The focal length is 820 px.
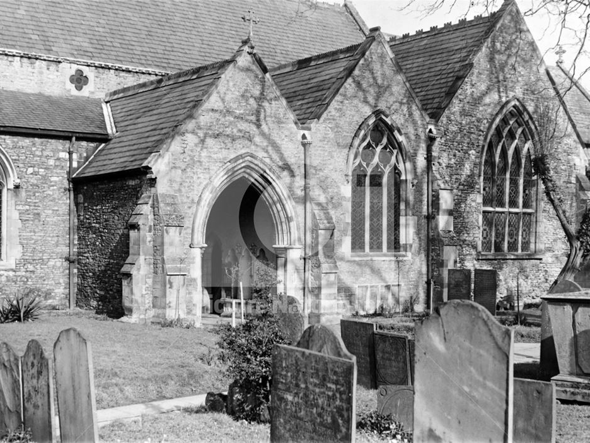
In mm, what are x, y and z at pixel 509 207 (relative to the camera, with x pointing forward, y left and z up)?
(25818, -6746, 426)

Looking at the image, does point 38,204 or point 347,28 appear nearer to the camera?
point 38,204

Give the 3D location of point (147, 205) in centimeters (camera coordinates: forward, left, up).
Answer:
(1817, 326, 36)

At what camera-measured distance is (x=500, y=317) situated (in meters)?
20.5

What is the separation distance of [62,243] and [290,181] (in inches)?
248

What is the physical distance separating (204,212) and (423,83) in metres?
10.0

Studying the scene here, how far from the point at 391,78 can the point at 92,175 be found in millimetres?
8347

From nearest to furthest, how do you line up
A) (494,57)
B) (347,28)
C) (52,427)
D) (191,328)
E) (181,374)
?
(52,427)
(181,374)
(191,328)
(494,57)
(347,28)

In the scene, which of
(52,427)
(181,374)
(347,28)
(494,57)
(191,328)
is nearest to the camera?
(52,427)

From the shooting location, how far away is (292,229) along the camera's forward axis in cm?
2050

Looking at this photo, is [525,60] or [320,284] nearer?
[320,284]

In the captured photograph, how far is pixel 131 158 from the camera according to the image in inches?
761

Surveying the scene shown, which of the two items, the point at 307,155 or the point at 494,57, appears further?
the point at 494,57

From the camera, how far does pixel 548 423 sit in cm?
796

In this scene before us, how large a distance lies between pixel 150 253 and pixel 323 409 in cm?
1156

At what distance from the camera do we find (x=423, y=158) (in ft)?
76.2

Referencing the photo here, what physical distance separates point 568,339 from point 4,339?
30.4ft

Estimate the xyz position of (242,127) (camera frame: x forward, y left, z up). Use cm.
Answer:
(1947, 125, 222)

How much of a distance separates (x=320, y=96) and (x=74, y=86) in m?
7.65

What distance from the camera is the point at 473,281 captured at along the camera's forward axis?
22926 millimetres

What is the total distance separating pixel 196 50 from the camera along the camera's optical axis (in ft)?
90.6

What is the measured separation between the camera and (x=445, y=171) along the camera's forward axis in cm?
2386

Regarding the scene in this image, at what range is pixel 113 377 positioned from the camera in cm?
1184
